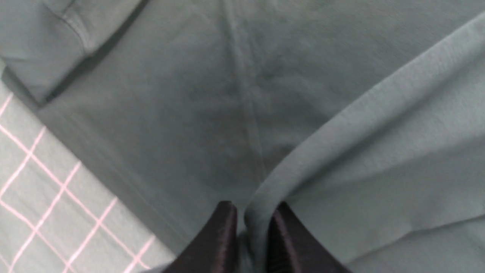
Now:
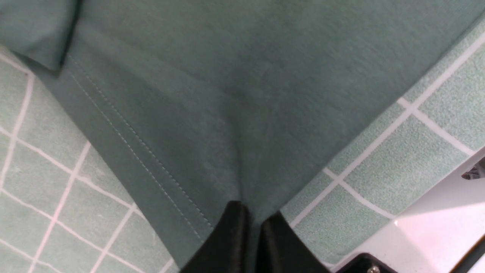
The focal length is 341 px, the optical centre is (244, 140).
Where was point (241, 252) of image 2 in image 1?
on the gripper
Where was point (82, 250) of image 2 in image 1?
out of view
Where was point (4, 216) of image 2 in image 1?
out of view
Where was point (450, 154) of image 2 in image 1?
out of view
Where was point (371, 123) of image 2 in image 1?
out of view
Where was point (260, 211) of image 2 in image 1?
on the gripper
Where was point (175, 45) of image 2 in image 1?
out of view
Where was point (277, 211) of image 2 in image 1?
on the gripper
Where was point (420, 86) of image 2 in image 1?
out of view
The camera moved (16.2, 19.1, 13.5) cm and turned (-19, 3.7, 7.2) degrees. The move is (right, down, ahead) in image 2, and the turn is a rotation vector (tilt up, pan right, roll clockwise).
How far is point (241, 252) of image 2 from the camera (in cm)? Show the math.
In image 1: it moves with the camera, so can't triangulate
Estimated depth ≈ 8.7 cm
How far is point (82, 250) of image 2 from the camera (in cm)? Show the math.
In image 1: out of view, so can't triangulate
Estimated depth ≈ 23.3 cm
